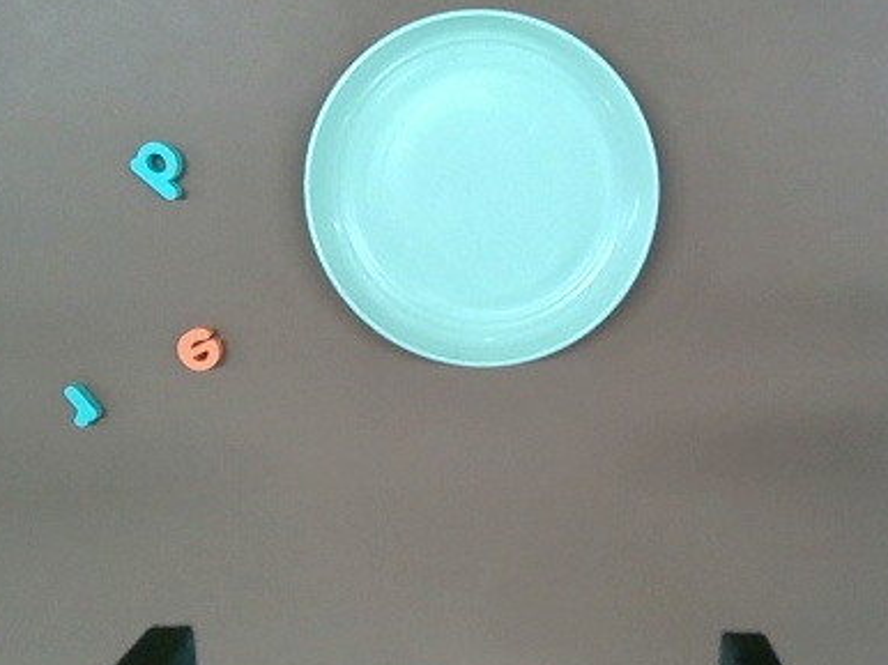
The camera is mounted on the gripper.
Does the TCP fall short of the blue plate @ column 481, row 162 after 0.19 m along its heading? Yes
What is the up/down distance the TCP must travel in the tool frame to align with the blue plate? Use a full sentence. In the tool frame, the up-or-down offset from the tool line to the blue plate is 0.114 m up.
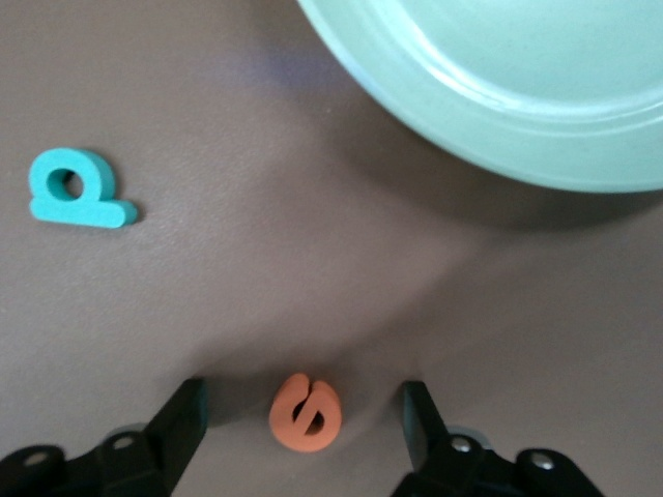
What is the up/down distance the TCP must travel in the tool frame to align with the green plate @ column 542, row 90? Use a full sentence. In the tool frame, the up-or-down offset from the tool line to the green plate is 0.114 m up.
